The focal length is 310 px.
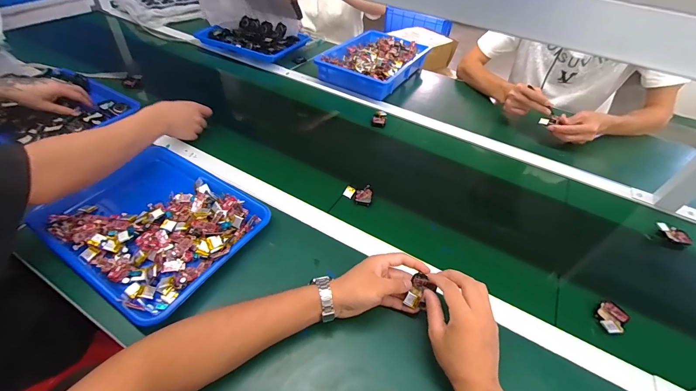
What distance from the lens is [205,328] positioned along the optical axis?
36.3cm

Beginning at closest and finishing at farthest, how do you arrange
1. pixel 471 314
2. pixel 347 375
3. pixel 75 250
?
pixel 471 314
pixel 347 375
pixel 75 250

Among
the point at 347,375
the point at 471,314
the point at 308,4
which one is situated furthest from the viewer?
the point at 308,4

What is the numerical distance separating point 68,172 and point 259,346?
1.249 ft

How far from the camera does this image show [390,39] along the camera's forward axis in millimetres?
1040

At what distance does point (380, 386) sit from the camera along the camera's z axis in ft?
1.29

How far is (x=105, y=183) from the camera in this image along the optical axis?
1.899 feet

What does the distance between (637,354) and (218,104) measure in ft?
4.35

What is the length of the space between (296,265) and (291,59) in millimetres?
713

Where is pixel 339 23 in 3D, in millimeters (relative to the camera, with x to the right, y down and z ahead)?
(-32, -653, 1191)

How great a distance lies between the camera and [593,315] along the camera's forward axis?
48.8cm

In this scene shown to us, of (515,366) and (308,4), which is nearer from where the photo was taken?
(515,366)

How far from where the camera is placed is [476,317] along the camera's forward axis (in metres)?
0.36

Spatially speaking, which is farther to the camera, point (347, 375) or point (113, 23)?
point (113, 23)

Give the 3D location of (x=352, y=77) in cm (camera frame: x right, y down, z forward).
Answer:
(1.2, -33.5, 88.5)

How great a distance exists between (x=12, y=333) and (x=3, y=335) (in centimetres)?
1.1

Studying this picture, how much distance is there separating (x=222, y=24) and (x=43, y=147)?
2.695 ft

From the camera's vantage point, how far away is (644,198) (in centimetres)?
66.3

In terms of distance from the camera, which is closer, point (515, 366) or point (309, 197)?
point (515, 366)

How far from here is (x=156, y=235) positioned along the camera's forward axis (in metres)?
0.50

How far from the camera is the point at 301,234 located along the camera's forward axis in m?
0.58

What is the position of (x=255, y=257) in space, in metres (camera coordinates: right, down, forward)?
(-0.154, 0.103, 0.521)

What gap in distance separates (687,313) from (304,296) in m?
0.82
